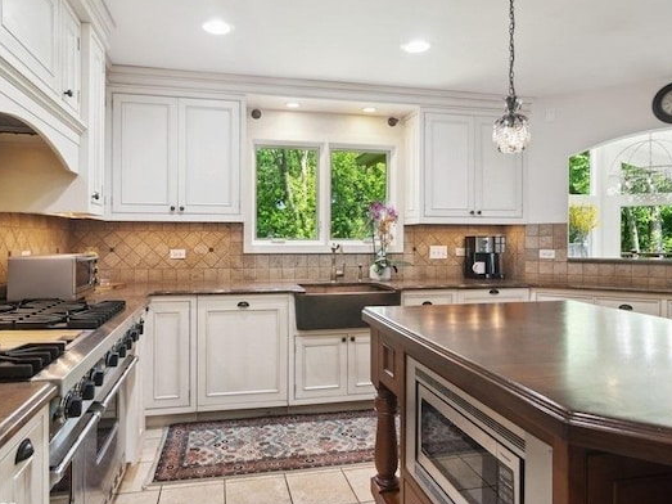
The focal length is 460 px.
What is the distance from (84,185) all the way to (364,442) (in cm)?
216

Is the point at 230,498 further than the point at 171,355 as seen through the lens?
No

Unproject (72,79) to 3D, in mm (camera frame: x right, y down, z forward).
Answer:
(-1261, -826, 2125)

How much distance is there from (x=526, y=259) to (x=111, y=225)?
345 cm

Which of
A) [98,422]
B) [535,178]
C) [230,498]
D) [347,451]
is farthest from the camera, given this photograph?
[535,178]

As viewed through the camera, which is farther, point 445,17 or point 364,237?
point 364,237

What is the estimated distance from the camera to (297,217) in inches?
154

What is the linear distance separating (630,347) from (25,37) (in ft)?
7.25

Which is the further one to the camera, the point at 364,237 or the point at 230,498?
the point at 364,237

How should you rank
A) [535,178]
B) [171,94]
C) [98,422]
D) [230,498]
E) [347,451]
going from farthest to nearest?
[535,178] > [171,94] > [347,451] > [230,498] > [98,422]

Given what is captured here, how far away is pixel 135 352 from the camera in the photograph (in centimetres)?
232

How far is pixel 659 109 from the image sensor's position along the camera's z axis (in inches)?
143

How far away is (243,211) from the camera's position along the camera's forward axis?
3.41m

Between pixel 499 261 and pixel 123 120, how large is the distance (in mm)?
3227

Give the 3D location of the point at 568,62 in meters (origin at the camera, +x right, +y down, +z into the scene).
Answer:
(1.60, -1.31, 3.21)

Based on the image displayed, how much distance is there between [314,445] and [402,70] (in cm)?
260

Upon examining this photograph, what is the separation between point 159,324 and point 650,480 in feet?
8.82

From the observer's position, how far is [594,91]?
3.84m

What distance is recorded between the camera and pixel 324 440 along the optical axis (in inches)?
111

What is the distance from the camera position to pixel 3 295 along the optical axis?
223 cm

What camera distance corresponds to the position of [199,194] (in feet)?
10.9

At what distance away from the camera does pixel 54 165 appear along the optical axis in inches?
88.7

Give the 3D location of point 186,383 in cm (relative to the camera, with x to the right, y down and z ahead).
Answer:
(-99, 87, 300)
